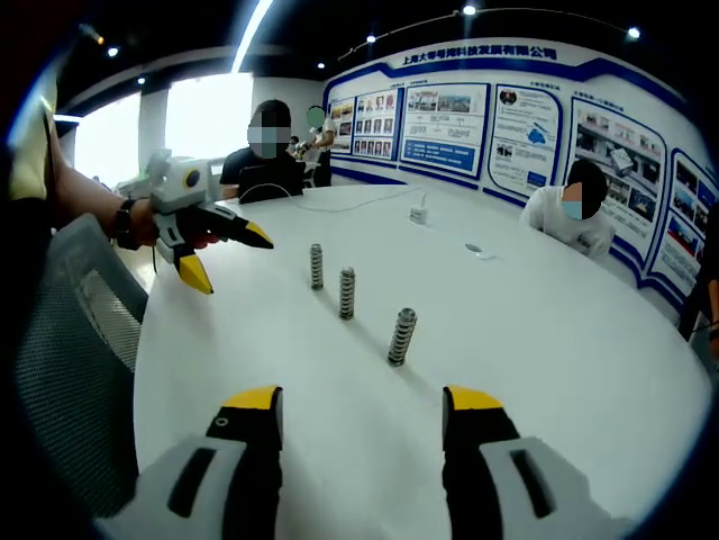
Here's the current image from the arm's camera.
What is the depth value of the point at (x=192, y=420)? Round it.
I'd say 12 cm.
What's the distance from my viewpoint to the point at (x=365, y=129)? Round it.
324 cm or so.
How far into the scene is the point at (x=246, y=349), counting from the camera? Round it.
Its depth is about 20 cm.
